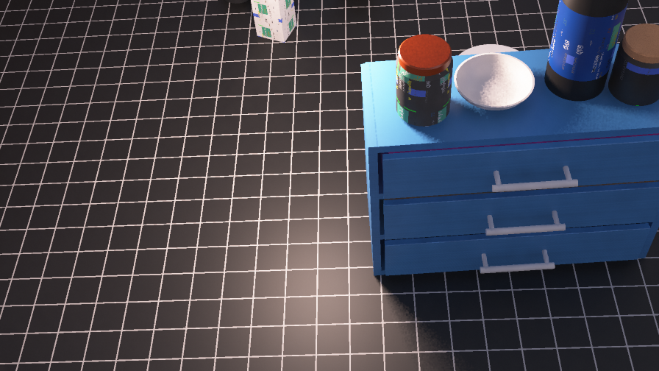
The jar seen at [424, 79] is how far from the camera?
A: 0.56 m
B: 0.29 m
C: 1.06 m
C: 1.06 m

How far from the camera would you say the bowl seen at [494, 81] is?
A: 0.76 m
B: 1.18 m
B: 1.18 m

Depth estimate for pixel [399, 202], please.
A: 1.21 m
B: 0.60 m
A: 1.21 m

